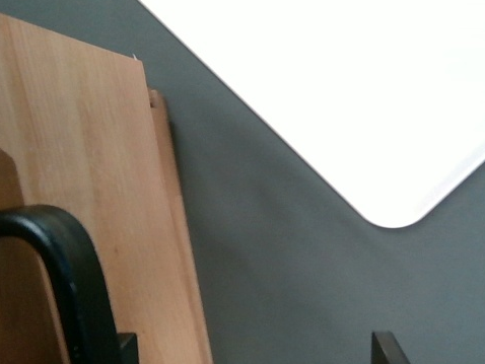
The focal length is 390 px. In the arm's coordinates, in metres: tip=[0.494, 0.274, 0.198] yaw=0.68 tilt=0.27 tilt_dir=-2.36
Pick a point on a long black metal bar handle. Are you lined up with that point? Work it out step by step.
Long black metal bar handle: pixel (69, 285)
Going straight down, the gripper lands at: (330, 226)
Error right in the image ≈ -0.032 m
Error up in the image ≈ 0.040 m (measured in the arm's xy plane; from this camera angle, the point appears below the landing spot)
Image right, in the arm's axes = (cos(yaw), sin(yaw)) = (cos(0.68), sin(0.68)) = (0.778, 0.629)
Image up, in the arm's axes = (-sin(yaw), cos(yaw)) = (-0.629, 0.778)
Move = error right × image right + error up × image up = -0.032 × (0.778, 0.629) + 0.040 × (-0.629, 0.778) = (-0.050, 0.011) m
New position = tip + move = (0.494, 0.274) + (-0.050, 0.011) = (0.444, 0.285) m
Length of the move = √((-0.050)² + 0.011²) = 0.051 m
Lined up (within 0.02 m)? 0.051 ≥ 0.02, so no
